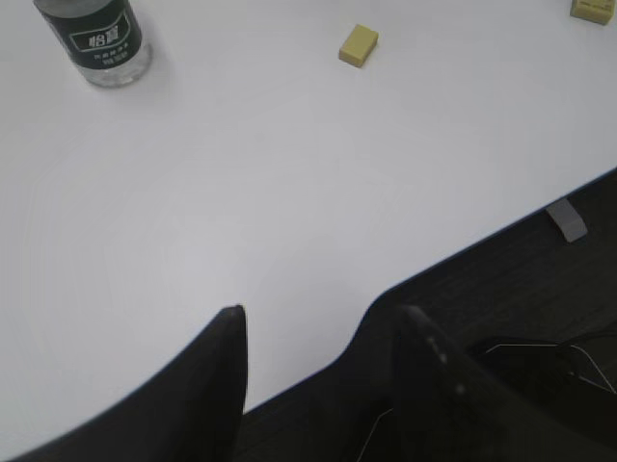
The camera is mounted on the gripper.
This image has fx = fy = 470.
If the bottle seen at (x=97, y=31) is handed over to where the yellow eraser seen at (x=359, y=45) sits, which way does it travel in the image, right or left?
right
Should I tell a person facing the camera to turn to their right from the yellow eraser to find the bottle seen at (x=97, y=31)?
yes
